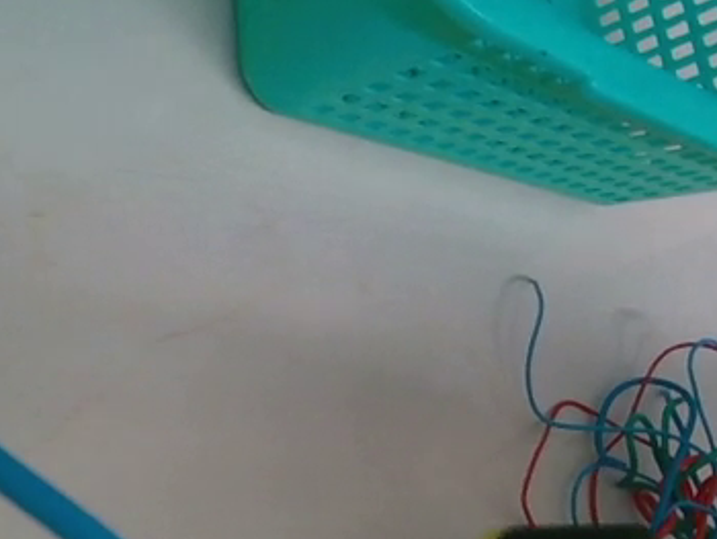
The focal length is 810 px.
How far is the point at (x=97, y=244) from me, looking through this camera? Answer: ~21.0 centimetres.
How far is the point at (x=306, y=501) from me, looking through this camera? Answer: ~22.5 centimetres.
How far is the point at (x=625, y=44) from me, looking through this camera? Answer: ~38.6 centimetres.
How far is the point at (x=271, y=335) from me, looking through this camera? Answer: ~23.7 centimetres.
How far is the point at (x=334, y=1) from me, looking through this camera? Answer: ~20.6 centimetres.
